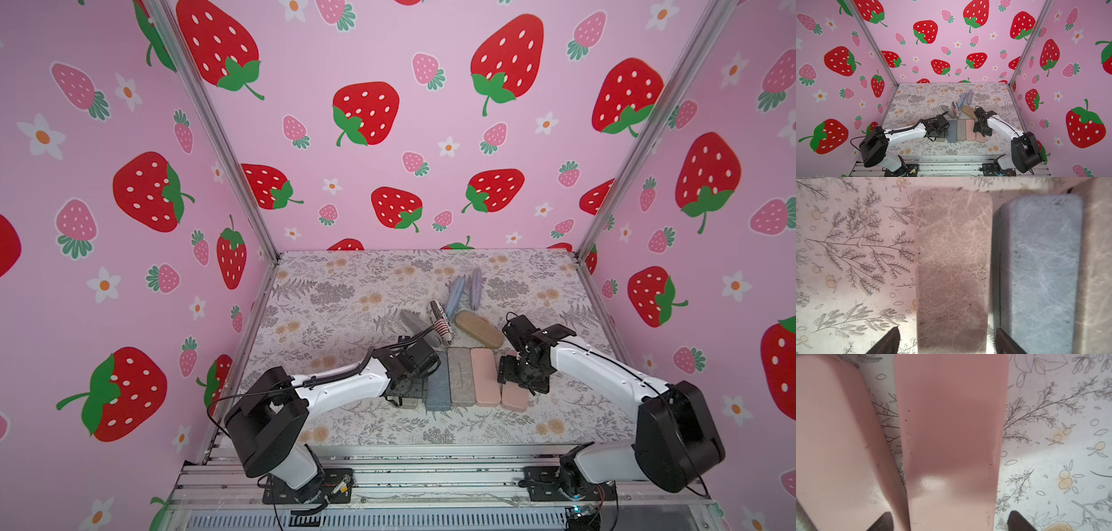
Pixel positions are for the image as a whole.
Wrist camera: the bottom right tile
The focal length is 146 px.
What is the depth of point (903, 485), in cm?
13.9
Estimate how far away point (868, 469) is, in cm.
10.5
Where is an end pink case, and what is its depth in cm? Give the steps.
Pixel: (951, 423)
Endpoints: (902, 447), (1000, 447)
Size in the image = 1000 - 902 = 98 px
True size ≈ 6.3 cm
Depth = focal length * true size / size in the image = 146 * 6.3 / 98 = 9.4 cm
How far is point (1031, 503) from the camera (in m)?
0.142
